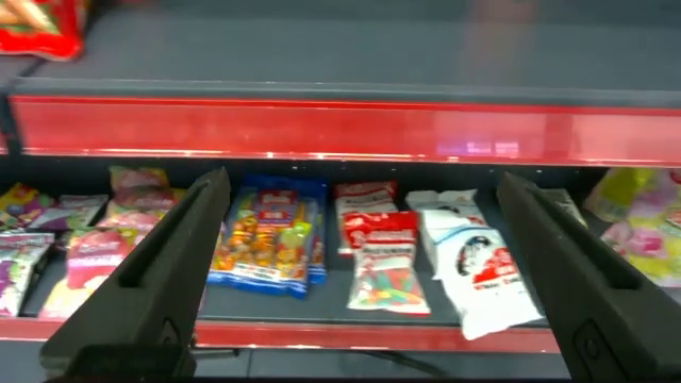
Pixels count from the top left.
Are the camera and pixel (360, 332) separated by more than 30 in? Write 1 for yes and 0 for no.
0
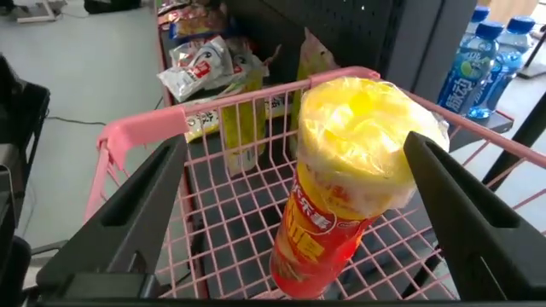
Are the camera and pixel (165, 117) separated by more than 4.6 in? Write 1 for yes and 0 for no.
1
